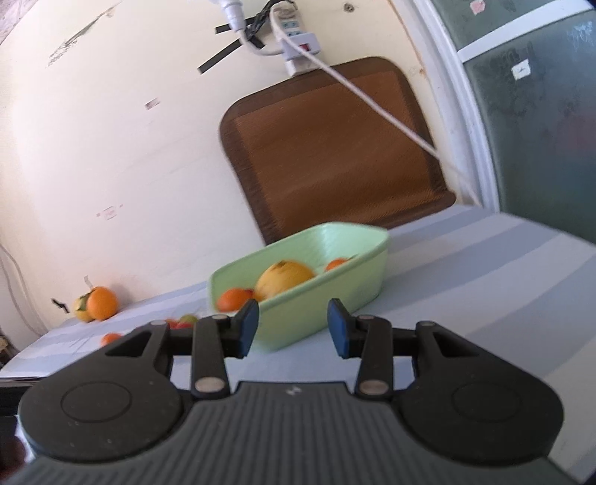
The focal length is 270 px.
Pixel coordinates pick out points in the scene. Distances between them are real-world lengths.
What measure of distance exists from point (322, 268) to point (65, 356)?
499 mm

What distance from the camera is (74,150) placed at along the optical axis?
50.4 cm

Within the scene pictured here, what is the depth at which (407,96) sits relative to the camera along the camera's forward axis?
18.26 inches

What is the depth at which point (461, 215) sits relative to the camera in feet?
1.173

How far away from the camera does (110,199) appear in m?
0.538

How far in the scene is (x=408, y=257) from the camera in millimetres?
305

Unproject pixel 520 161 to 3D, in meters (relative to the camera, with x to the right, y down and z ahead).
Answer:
(0.375, -0.127, 0.328)

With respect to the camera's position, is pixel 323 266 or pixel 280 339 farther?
pixel 323 266

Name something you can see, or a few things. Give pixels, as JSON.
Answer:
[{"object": "basket", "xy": [335, 295]}]

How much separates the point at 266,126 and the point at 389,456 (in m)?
0.504

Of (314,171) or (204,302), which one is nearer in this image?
(204,302)

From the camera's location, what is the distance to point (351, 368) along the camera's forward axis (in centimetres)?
17.7

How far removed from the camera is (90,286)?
1.968 feet

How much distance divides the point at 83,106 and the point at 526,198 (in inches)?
37.25

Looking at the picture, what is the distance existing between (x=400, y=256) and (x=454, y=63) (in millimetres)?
373

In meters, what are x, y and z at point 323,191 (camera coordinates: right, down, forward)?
(0.059, -0.089, 0.510)

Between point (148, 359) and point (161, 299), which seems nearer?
point (148, 359)

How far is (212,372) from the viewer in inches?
2.41
